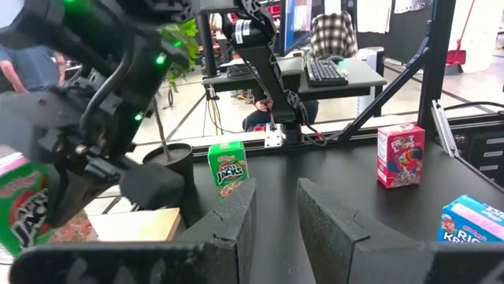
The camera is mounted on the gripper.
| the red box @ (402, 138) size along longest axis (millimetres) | 126 |
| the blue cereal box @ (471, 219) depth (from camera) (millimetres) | 279 |
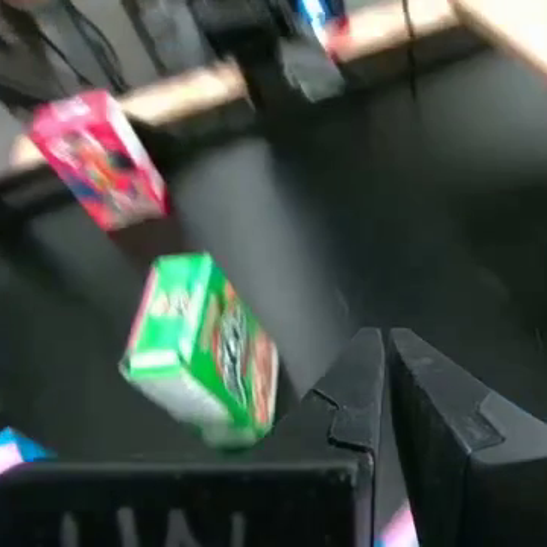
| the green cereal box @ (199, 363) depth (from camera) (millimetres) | 263 |
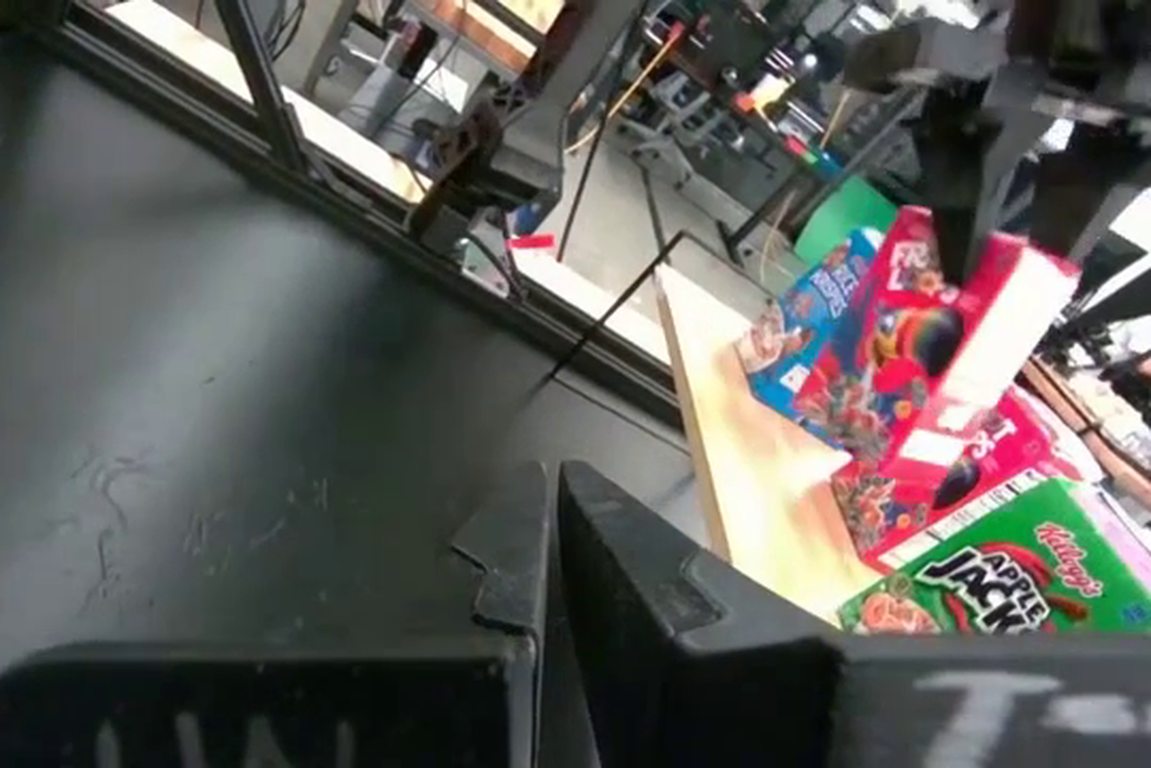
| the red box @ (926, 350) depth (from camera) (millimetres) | 318 |
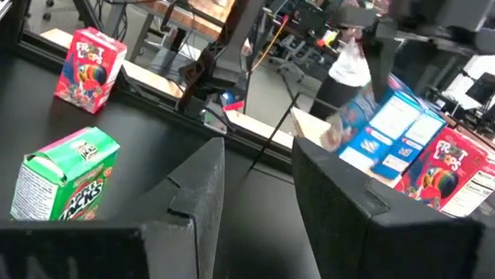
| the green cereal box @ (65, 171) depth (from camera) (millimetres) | 241 |
